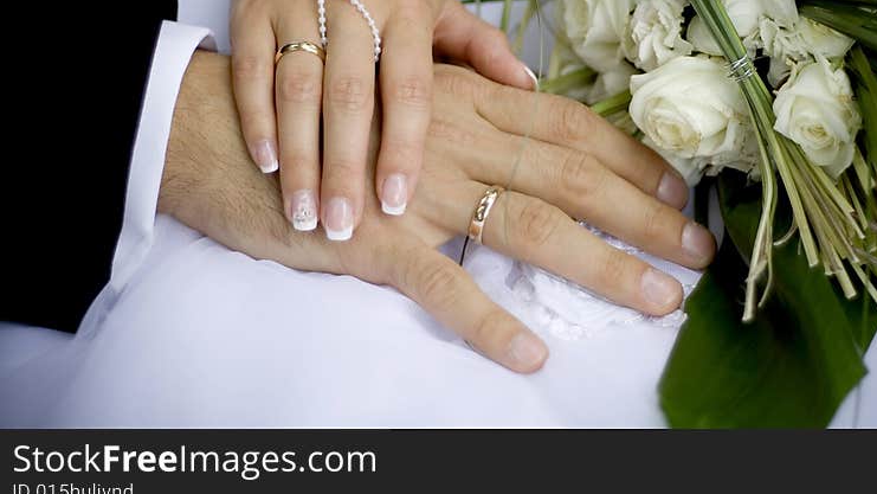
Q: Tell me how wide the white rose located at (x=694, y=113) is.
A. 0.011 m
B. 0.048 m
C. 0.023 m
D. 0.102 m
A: B
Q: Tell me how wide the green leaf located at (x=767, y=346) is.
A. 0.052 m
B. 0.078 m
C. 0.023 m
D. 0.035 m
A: B
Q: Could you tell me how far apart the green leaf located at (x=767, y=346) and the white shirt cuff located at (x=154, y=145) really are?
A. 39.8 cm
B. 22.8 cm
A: B
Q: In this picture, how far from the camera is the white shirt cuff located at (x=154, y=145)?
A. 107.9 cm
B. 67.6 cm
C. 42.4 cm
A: C
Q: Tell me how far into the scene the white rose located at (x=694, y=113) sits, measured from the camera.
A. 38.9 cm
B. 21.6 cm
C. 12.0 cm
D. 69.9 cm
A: A
